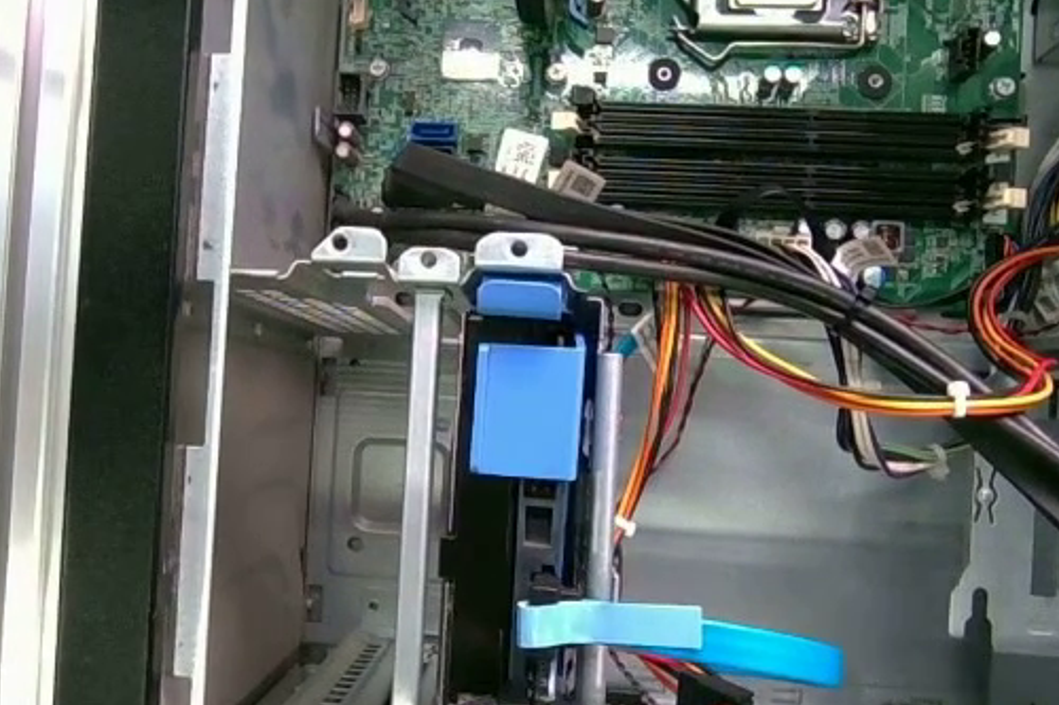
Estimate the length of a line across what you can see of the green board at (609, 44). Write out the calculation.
True span ≈ 24.3 cm
Opposite edges: (346, 44), (1019, 44)
Apparent span = 1019 - 346 = 673 px
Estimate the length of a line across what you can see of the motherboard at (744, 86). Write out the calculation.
True span ≈ 24.3 cm
Opposite edges: (342, 73), (1019, 96)
Apparent span = √((1019 - 342)² + (96 - 73)²) = 677 px
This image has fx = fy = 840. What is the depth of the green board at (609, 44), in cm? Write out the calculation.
Depth = focal length × true span / apparent span = 840 × 24.3 / 673 = 30.3 cm
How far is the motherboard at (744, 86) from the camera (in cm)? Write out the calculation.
Depth = focal length × true span / apparent span = 840 × 24.3 / 677 = 30.2 cm
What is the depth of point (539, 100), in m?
0.307
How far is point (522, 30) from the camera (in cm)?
30.9
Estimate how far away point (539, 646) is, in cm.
15.7
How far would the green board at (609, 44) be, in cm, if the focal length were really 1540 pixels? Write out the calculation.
Depth = focal length × true span / apparent span = 1540 × 24.3 / 673 = 55.6 cm
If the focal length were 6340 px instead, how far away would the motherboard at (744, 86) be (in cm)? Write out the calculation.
Depth = focal length × true span / apparent span = 6340 × 24.3 / 677 = 227.6 cm
